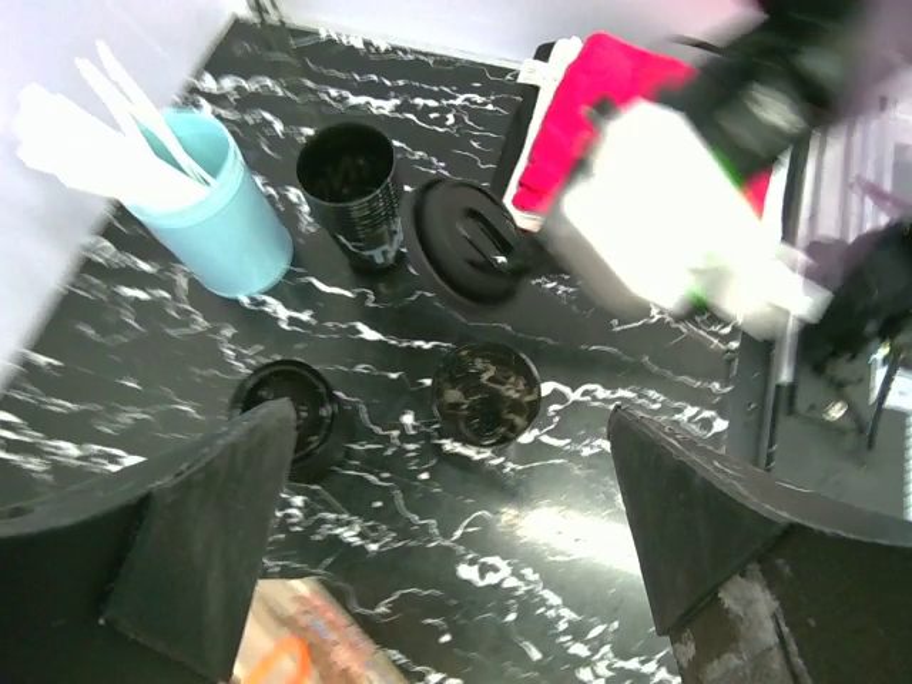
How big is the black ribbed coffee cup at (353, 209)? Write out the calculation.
Actual size ≈ 14.1 cm
Edge pixels: (338, 125), (365, 269)
Size in the image = sqrt((365 - 338)^2 + (269 - 125)^2) = 147 px
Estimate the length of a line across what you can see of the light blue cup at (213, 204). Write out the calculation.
Actual size ≈ 10.2 cm
Edge pixels: (169, 249), (248, 170)
Size in the image = sqrt((248 - 169)^2 + (249 - 170)^2) = 112 px
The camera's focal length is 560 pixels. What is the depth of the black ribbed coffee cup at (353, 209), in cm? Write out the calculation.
Depth = focal length * actual size / size in the image = 560 * 14.1 / 147 = 53.7 cm
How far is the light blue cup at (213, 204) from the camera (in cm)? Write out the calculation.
Depth = focal length * actual size / size in the image = 560 * 10.2 / 112 = 51.0 cm
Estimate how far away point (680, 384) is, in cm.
53.6
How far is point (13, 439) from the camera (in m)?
0.541
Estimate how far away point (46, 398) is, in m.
0.555
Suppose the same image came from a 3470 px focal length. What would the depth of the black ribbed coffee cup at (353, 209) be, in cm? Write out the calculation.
Depth = focal length * actual size / size in the image = 3470 * 14.1 / 147 = 332.8 cm
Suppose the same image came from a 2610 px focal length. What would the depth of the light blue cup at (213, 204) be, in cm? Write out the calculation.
Depth = focal length * actual size / size in the image = 2610 * 10.2 / 112 = 237.7 cm
